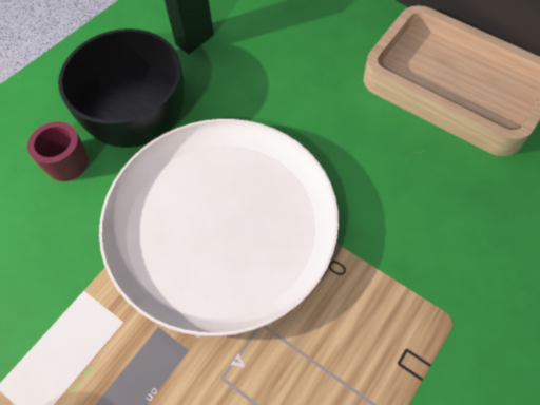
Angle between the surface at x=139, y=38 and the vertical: 2 degrees
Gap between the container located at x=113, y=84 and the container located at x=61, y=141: 0.6 cm
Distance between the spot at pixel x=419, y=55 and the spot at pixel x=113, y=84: 24.0 cm
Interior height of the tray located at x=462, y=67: 1.4 cm
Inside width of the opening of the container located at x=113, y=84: 8.1 cm
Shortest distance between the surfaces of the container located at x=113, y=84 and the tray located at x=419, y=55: 13.7 cm
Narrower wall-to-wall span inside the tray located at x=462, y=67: 6.7 cm
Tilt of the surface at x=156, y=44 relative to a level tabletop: 87 degrees
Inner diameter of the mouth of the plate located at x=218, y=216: 15.0 cm
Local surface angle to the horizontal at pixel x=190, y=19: 90 degrees
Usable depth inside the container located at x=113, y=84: 3.2 cm
